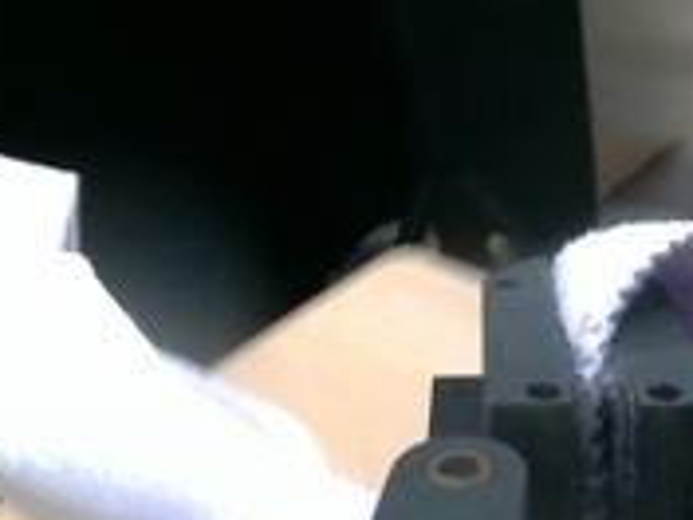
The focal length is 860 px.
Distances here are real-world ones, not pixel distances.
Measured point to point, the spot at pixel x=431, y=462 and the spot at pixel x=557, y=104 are 1287 mm apart.
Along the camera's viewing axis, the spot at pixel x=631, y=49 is 1623 mm out.
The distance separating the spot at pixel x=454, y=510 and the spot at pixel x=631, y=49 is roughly 1711 mm.
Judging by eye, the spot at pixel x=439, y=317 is 660 mm from the camera.
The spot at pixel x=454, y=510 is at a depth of 63 mm.
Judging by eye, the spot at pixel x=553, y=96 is 1282 mm from the camera.
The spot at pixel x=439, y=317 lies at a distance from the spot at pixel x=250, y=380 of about 151 mm.
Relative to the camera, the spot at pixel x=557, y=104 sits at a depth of 1289 mm.
